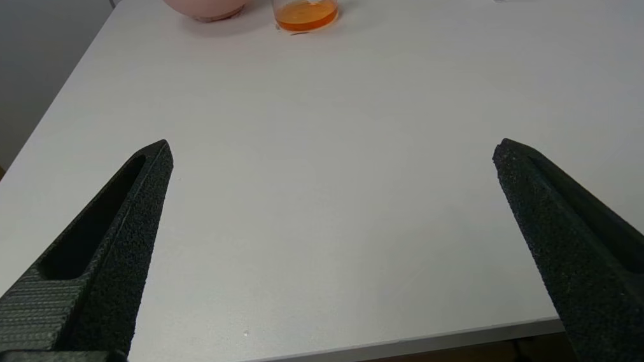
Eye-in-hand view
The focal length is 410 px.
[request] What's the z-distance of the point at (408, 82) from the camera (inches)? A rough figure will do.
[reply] 14 in
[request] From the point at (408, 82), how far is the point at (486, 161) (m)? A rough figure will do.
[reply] 0.11 m
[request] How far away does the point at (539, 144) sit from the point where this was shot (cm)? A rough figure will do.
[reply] 29 cm
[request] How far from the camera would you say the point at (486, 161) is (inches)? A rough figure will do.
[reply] 11 in
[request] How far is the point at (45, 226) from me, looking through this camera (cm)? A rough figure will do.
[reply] 30 cm
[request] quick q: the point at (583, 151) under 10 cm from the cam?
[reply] No
